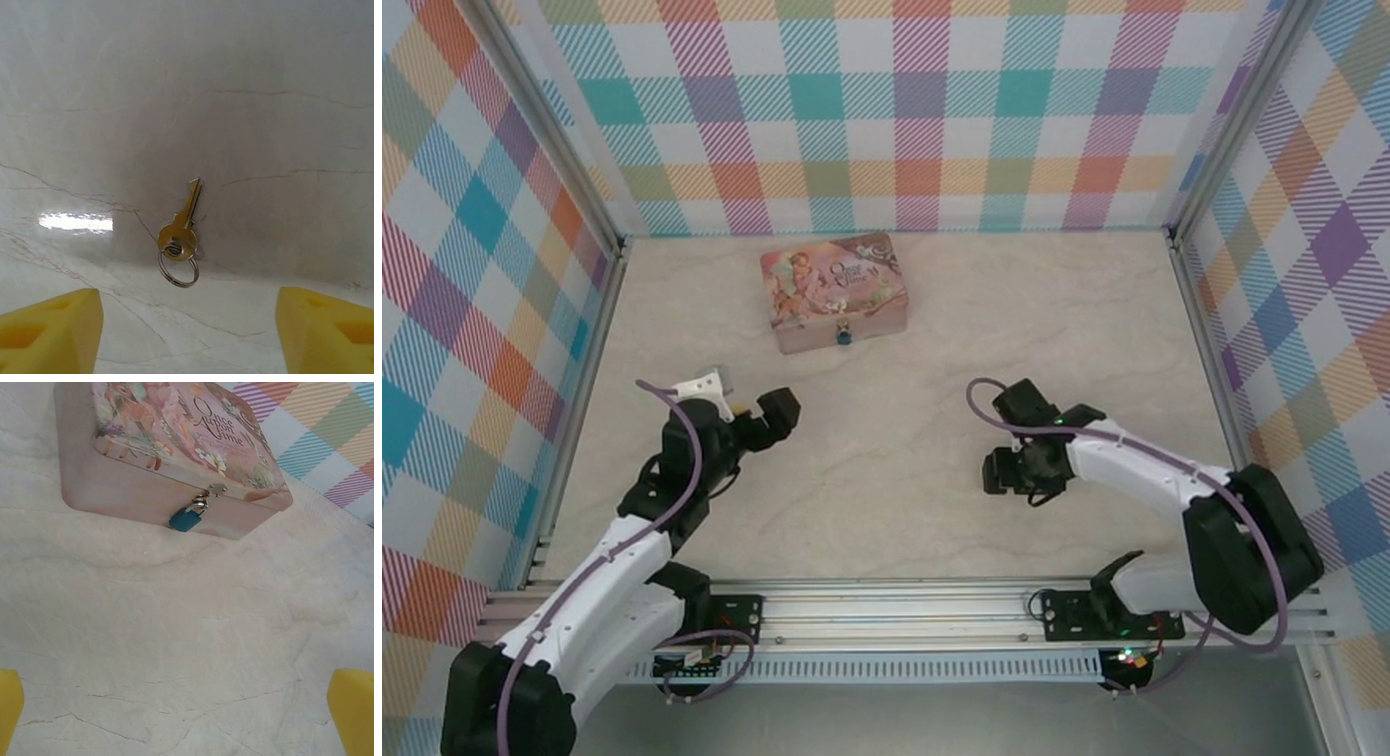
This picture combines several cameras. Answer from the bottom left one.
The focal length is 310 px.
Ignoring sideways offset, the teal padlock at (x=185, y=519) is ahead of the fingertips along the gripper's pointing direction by 23.5 centimeters.
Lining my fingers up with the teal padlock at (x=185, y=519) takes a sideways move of 1.3 centimeters to the right.
